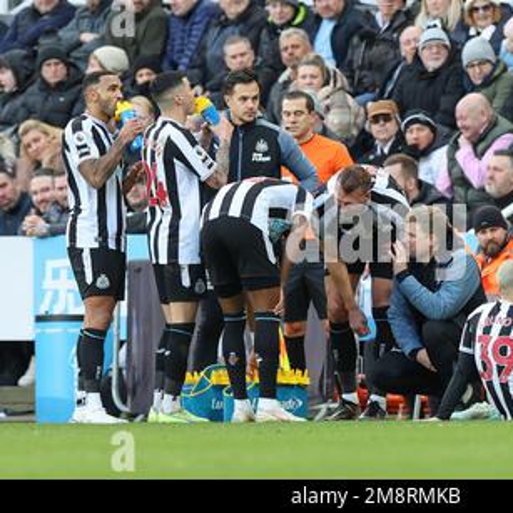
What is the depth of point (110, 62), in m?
18.328
